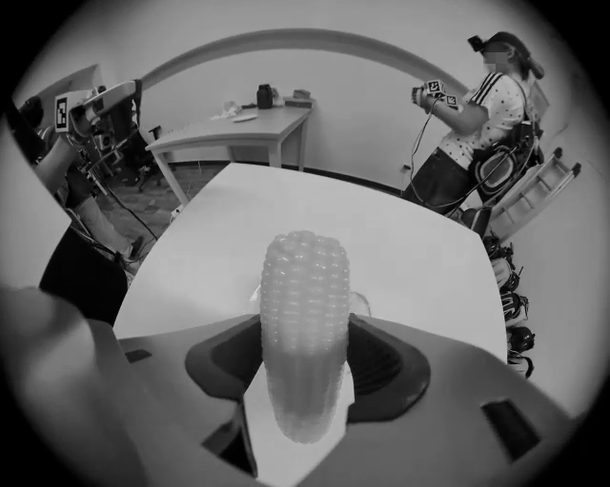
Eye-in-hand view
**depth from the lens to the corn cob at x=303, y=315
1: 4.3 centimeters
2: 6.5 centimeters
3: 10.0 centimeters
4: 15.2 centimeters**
2

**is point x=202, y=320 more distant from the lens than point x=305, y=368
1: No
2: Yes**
2

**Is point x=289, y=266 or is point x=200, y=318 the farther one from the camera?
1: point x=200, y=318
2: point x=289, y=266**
1

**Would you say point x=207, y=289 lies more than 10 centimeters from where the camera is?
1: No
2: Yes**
2

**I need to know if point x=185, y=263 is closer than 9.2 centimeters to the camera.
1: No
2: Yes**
1

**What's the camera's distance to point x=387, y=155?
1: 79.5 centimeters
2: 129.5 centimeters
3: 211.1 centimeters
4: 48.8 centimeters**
2

